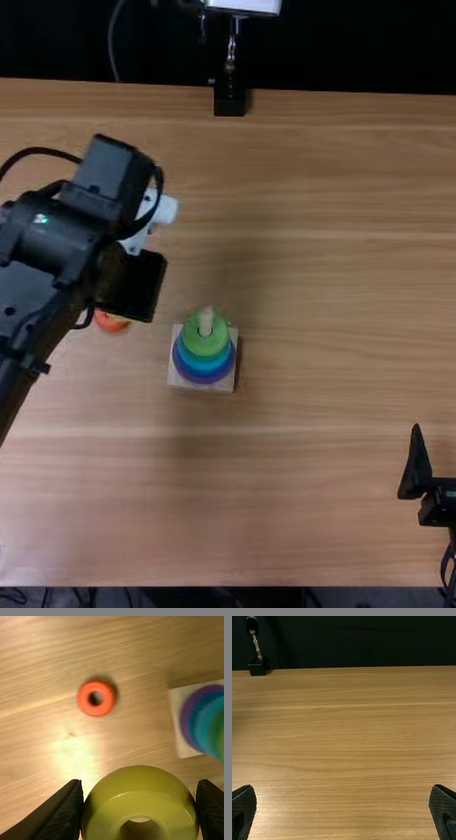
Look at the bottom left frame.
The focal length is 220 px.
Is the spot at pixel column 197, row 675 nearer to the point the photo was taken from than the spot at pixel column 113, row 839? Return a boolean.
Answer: false
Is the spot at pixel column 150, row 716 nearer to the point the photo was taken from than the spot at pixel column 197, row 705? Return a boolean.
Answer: false
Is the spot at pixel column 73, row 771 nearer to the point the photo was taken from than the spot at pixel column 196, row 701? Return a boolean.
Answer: false
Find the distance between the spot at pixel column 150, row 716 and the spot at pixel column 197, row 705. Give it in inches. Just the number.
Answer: 3
